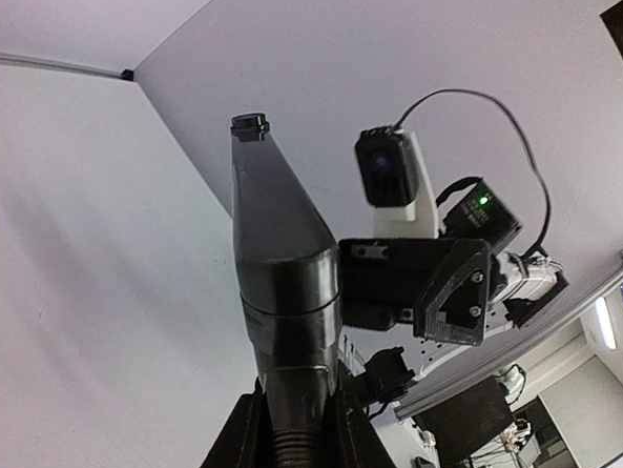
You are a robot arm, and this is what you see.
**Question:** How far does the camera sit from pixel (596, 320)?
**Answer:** The depth is 360.5 centimetres.

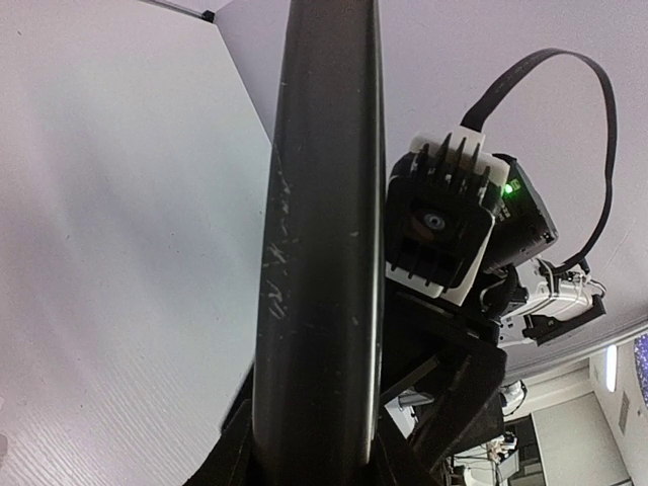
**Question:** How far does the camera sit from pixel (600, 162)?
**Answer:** The depth is 51.2 centimetres.

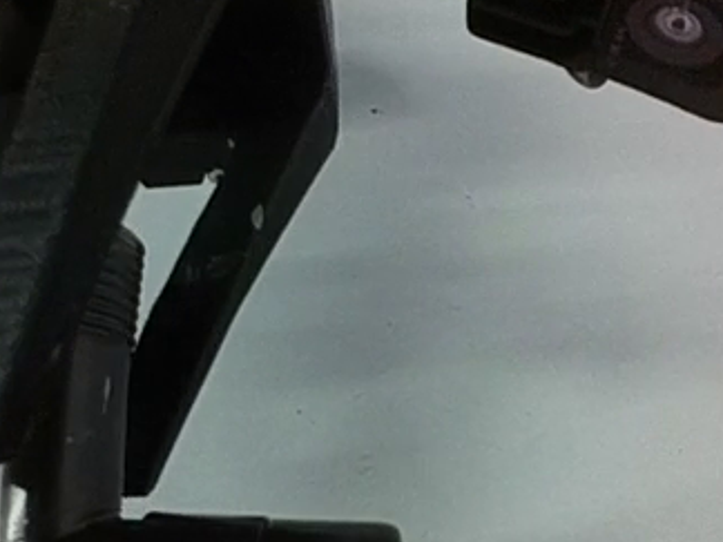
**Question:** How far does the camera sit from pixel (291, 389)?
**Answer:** The depth is 26.8 centimetres.

